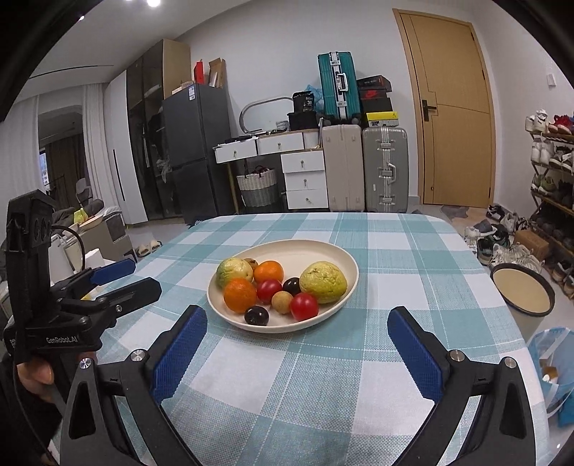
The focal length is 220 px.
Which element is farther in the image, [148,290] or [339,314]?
[339,314]

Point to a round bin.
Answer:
[522,292]

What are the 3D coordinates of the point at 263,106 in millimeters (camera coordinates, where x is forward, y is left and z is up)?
(2058, 373, 1567)

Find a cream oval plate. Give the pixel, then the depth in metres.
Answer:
[316, 251], 0.352 metres

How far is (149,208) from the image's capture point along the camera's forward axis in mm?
2855

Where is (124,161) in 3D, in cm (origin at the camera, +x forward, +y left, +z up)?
(240.8, 267.0, 133.9)

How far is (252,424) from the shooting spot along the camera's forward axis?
128 millimetres

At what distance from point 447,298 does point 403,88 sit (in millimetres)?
2454

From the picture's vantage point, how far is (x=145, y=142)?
231.6 centimetres

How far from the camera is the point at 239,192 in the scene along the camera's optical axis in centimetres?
234.6

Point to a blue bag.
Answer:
(554, 366)

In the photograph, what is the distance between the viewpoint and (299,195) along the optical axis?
1.93 meters

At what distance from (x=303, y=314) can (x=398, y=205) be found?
5.715 ft

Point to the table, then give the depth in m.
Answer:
(395,251), 0.346 m

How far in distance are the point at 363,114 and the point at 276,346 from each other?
194.9cm

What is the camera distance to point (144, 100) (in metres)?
1.98

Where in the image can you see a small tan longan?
(282, 302)

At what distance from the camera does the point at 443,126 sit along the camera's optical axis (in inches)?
68.47

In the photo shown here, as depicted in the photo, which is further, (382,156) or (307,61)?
(307,61)

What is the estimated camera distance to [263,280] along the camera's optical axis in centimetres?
26.7

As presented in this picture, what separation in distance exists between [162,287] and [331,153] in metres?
1.66

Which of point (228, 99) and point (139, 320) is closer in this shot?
point (139, 320)
